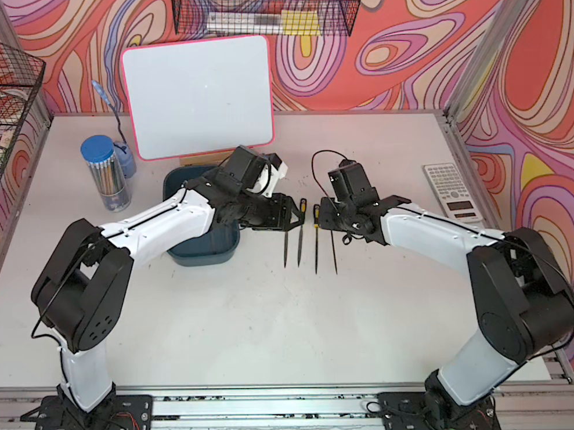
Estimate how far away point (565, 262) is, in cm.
84.7
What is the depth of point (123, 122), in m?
1.02
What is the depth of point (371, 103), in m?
1.25
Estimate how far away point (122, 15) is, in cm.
103.0
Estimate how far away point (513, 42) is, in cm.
100.4
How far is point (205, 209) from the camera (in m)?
0.62
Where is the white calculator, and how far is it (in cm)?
(446, 180), 106.4 cm
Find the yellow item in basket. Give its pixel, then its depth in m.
(290, 19), 0.923 m
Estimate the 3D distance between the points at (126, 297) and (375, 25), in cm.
87.3
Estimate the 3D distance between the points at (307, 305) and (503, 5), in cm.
82.8
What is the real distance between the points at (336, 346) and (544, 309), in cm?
43.8
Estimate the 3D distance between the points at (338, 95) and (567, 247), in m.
0.63
